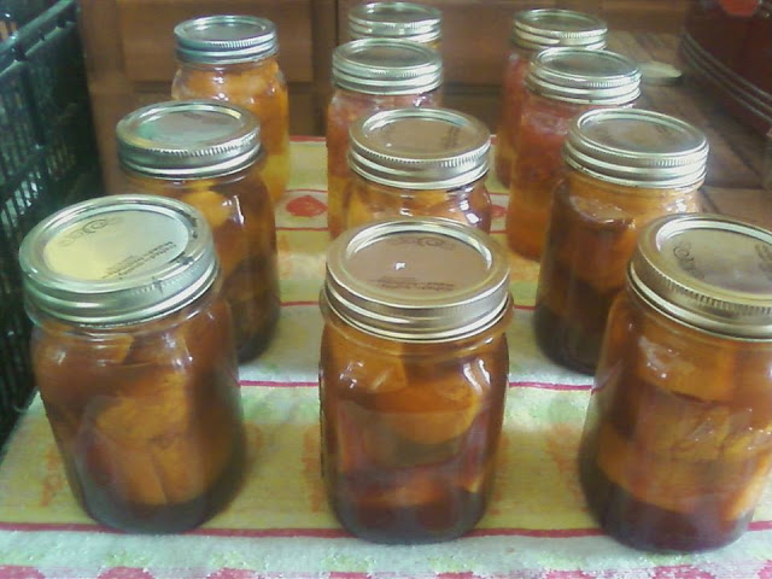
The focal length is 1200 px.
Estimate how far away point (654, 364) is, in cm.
50.9
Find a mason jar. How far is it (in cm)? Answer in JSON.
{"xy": [135, 360], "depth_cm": 50.1}
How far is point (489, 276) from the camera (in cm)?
51.0
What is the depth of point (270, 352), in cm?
66.1
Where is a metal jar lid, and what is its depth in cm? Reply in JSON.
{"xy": [118, 259], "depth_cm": 51.3}
